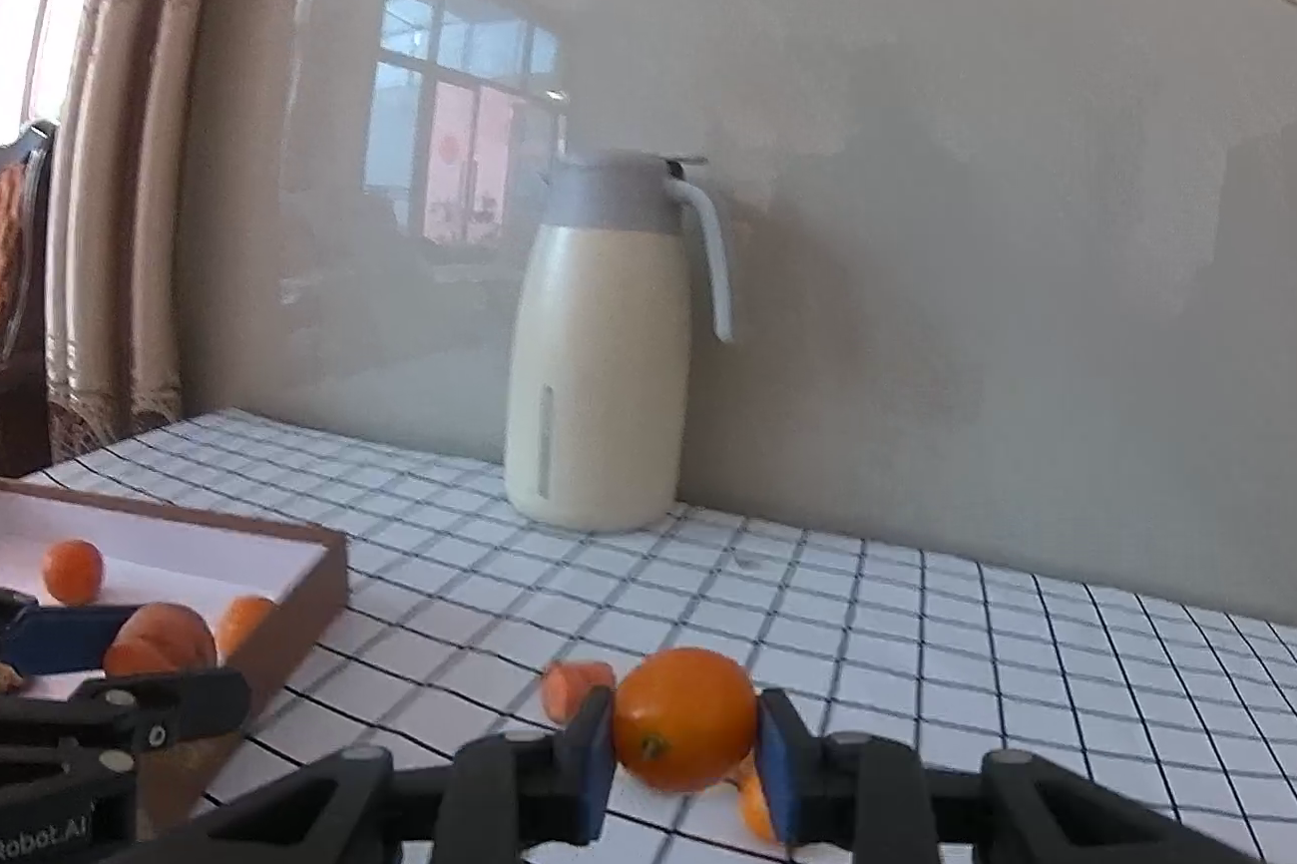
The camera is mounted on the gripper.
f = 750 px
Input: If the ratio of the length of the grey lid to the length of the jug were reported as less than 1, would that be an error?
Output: No
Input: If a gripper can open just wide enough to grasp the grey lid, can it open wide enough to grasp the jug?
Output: No
